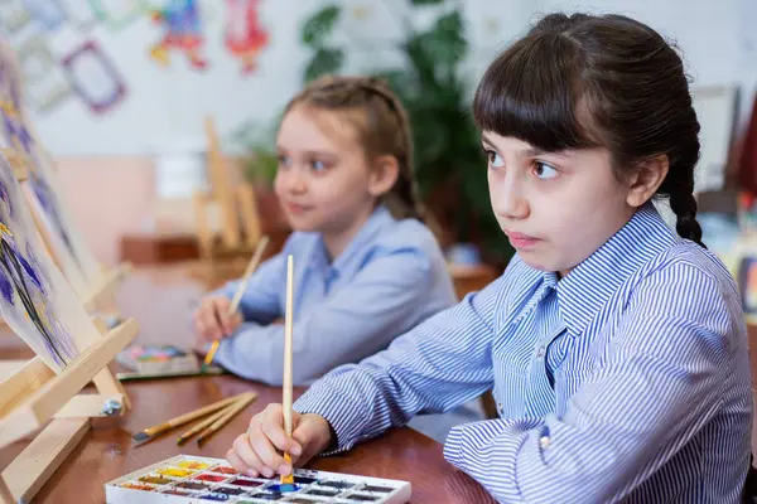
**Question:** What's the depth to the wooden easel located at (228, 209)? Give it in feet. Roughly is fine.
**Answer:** 10 feet

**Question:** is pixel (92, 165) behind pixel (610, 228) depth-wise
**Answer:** Yes

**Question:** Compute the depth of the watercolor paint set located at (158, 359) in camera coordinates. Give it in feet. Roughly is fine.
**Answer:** 5 feet

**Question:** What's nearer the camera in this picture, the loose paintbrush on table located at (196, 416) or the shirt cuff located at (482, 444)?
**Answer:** The shirt cuff

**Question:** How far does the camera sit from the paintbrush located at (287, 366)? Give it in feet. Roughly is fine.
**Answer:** 4 feet

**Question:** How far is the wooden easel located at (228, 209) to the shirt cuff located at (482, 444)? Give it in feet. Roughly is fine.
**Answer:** 6 feet

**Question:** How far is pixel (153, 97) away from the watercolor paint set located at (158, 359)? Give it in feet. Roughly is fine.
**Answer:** 9 feet

